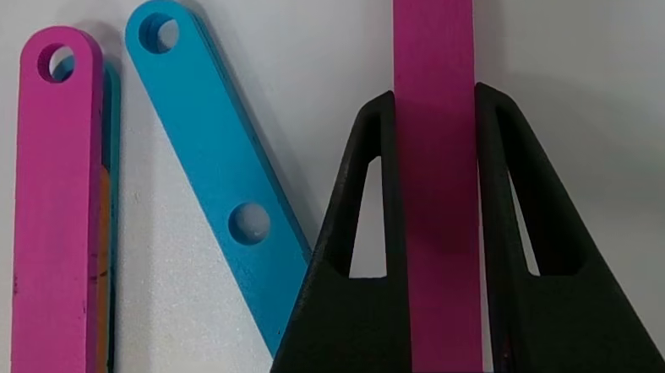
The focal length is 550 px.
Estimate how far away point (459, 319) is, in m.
0.118
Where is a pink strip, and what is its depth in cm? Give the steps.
Pixel: (59, 136)
Opposite edges: (15, 223), (97, 225)
Apparent size = √((97 − 15)² + (225 − 223)²) = 82 px
True size ≈ 2.0 cm
Depth = focal length × true size / apparent size = 550 × 2.0 / 82 = 13.4 cm
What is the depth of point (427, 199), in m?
0.120
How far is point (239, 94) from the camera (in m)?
0.136
